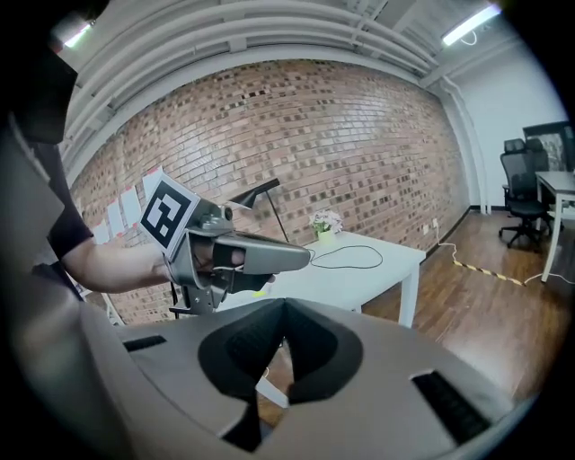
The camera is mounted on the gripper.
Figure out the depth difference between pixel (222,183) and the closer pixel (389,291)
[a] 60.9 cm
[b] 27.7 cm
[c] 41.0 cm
[c]
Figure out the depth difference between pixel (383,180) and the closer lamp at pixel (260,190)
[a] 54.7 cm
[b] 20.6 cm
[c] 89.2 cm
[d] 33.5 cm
[b]
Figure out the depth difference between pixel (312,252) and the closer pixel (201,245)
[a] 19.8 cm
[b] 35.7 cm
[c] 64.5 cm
[c]
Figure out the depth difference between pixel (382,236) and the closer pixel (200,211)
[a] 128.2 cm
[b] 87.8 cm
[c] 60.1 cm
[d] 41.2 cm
[b]
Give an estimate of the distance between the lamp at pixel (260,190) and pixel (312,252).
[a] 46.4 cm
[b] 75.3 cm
[a]
